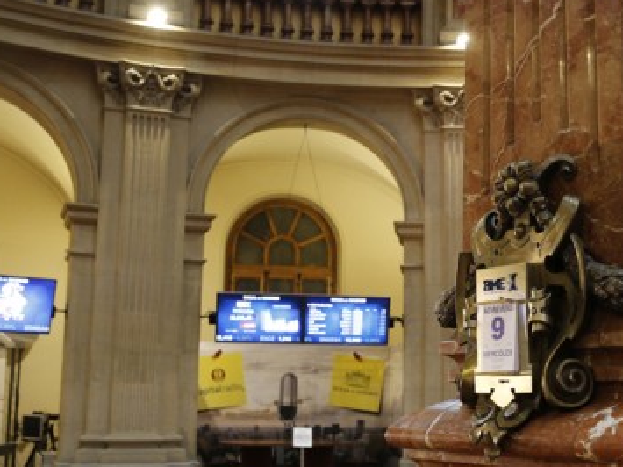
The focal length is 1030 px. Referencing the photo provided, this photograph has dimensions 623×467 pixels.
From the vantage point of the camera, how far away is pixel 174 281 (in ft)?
39.8

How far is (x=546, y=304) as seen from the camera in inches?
146

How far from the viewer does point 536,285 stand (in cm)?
375

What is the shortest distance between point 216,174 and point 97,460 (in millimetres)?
6969

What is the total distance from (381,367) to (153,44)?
5776 millimetres

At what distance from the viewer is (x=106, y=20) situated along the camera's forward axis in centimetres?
1216

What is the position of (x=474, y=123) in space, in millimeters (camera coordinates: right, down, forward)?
(739, -497, 4634)

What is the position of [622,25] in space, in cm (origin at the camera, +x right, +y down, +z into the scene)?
(121, -81, 394)

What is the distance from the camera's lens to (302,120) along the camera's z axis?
13.2 meters

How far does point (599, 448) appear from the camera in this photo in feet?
11.2

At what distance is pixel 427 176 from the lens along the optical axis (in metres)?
12.8

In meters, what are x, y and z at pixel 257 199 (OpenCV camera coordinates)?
(-0.91, -0.58, 17.48)

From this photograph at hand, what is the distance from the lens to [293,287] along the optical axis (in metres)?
17.3

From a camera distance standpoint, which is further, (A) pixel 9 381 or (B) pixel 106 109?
(A) pixel 9 381

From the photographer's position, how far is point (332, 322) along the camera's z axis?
13.2m

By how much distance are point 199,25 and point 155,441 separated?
5.06 m

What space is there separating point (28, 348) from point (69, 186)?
251cm

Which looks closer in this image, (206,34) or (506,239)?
(506,239)

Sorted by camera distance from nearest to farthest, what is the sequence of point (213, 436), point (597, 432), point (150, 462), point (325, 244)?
point (597, 432) < point (150, 462) < point (213, 436) < point (325, 244)

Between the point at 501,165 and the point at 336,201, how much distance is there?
13252 millimetres

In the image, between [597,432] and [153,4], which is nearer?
[597,432]

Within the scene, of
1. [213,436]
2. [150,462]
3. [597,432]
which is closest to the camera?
[597,432]

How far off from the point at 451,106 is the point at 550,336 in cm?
929
